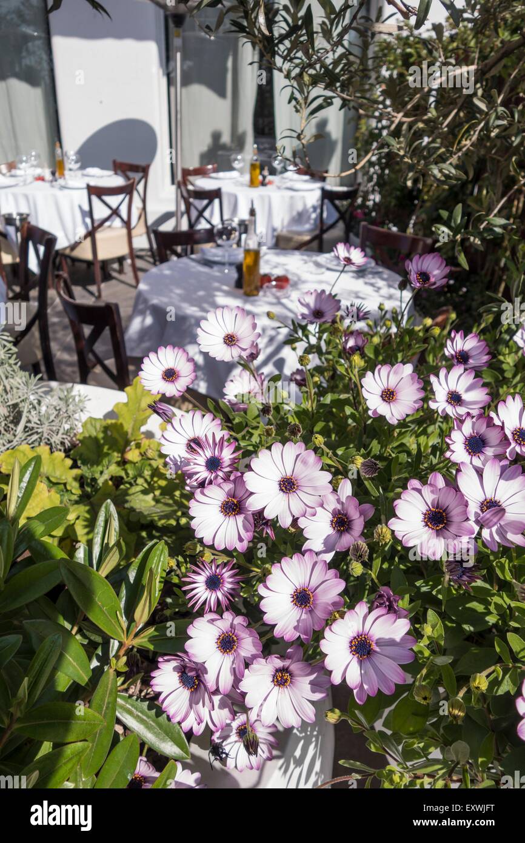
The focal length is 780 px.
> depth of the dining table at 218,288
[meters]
2.736 meters
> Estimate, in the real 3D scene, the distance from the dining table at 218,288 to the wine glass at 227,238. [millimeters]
359 millimeters
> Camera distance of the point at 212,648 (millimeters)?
1160 millimeters
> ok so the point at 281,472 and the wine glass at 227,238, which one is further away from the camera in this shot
the wine glass at 227,238
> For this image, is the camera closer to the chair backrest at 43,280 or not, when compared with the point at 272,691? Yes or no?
no
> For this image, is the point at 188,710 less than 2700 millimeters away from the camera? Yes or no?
yes
